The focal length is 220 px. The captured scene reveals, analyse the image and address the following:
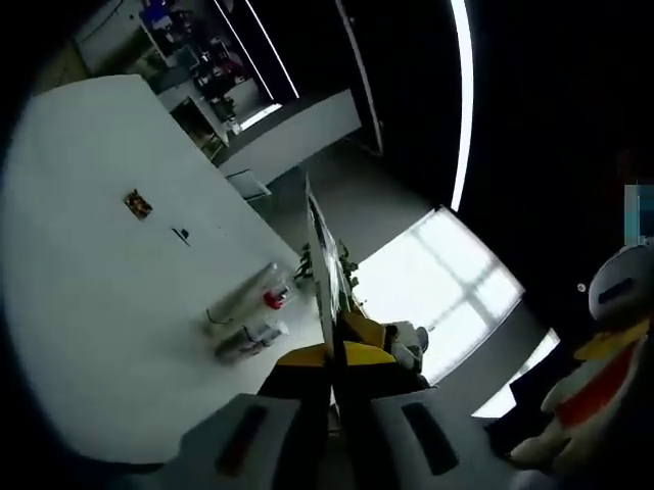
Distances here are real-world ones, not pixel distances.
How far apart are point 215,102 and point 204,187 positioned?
11.611 ft

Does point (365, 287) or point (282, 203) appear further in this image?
point (282, 203)

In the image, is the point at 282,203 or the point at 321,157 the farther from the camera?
the point at 321,157

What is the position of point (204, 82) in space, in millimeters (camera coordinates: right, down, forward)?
(-2369, -3029, 2635)

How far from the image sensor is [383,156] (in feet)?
11.394

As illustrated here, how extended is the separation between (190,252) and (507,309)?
3.034 meters

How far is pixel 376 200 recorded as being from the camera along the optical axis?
3.184 meters

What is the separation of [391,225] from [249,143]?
7.401ft

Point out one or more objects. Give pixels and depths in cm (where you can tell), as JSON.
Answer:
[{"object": "clear bottle", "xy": [251, 341]}, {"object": "red-collared bottle", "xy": [274, 299], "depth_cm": 34.9}, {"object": "white tube", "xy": [242, 293], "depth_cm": 29.7}, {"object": "white table", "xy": [92, 306]}, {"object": "small brown card", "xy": [137, 204]}]

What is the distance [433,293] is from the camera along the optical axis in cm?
236.9

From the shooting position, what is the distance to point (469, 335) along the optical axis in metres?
1.989

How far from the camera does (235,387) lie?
27.2 centimetres

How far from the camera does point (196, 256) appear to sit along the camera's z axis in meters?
0.424

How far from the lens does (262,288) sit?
313 millimetres

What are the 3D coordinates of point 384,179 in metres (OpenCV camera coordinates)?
(0.857, -1.066, 3.341)

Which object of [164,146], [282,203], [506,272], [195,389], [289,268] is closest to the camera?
[195,389]

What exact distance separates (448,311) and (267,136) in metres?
3.213

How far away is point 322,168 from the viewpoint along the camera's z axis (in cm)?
375.5
